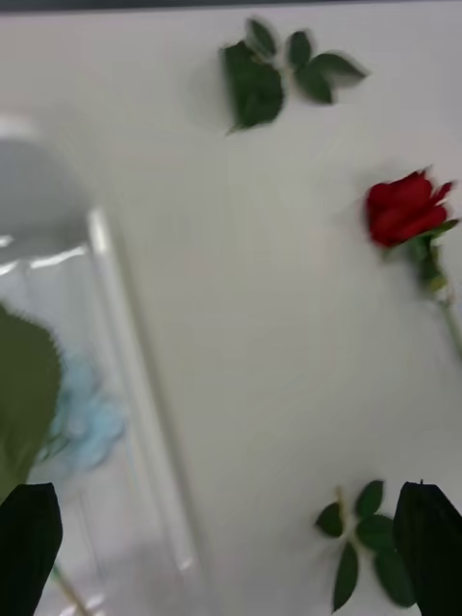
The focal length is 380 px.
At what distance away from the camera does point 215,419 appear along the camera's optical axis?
335 millimetres

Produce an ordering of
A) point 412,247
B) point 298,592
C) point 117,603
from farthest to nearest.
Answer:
point 412,247 → point 298,592 → point 117,603

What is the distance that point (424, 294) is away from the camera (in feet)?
1.38

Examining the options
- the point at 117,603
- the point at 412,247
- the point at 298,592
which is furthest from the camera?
the point at 412,247

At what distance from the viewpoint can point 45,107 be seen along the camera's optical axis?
0.34 m

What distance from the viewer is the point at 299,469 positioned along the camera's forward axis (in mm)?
349

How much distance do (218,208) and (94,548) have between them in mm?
308

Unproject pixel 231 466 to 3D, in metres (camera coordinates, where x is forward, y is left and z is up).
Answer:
(0.333, -0.002, -0.140)

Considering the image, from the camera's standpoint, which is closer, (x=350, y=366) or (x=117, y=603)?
(x=117, y=603)

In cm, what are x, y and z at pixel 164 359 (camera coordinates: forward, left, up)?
(33.1, 5.7, -4.5)

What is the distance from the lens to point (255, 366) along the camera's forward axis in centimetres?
35.3

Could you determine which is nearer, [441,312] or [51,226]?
[51,226]

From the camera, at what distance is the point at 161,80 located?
0.37m

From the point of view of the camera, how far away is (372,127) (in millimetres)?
439

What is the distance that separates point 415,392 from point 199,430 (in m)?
0.23

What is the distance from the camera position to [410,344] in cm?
40.6

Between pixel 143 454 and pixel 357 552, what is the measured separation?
22.0 cm

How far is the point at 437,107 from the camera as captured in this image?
474 mm

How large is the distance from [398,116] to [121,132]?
1.081 feet

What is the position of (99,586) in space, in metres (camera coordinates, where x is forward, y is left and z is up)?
(0.282, 0.098, -0.211)

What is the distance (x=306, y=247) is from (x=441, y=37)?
37.6cm

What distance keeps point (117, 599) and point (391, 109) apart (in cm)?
56.6

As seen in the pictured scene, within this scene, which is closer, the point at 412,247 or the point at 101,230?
the point at 101,230
